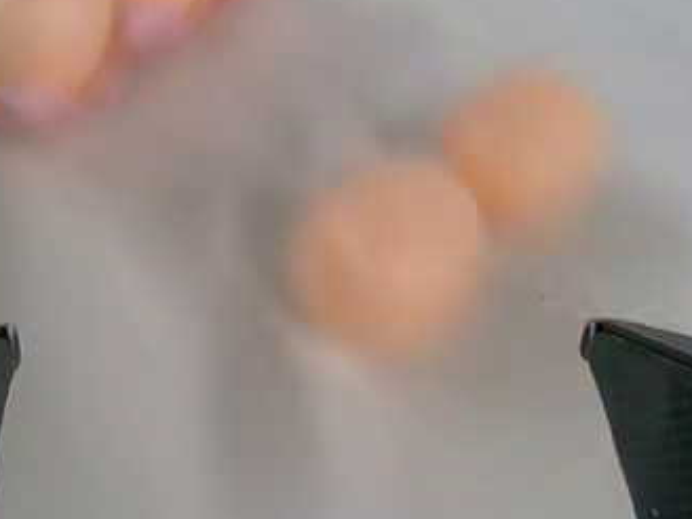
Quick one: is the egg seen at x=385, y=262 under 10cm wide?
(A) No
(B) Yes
(B) Yes
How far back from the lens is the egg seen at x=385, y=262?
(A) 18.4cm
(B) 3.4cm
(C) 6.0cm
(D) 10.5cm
(A) 18.4cm
